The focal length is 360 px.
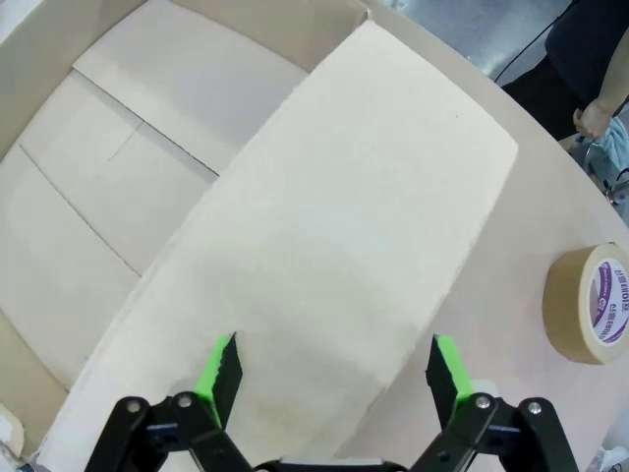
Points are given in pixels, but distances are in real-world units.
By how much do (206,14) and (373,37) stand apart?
0.653 ft

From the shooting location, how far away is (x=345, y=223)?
161 millimetres

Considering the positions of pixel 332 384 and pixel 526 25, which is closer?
pixel 332 384

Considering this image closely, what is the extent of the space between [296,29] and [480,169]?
0.596 ft

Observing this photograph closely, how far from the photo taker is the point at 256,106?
276 mm

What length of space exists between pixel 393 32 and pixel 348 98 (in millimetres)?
205

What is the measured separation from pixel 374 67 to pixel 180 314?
6.51 inches

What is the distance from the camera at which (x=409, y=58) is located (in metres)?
0.183

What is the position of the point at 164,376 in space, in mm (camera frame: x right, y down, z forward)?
(-69, 60, 144)

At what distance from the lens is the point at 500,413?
87 mm

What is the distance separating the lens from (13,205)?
0.240 m

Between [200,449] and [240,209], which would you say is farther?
[240,209]

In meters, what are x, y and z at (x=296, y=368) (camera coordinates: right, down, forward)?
(-0.008, 0.052, 0.143)

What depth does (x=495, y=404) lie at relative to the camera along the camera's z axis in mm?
87

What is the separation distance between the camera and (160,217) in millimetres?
255

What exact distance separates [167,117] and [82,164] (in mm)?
88

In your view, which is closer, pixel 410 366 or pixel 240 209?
pixel 240 209

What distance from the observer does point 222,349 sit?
12.6 cm

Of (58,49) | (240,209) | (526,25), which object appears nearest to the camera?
(240,209)

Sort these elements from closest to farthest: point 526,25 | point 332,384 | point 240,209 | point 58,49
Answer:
point 332,384 → point 240,209 → point 58,49 → point 526,25

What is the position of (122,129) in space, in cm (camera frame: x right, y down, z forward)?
(-16.8, -10.1, 26.3)

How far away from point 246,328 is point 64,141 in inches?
10.34

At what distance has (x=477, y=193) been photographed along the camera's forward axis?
169mm
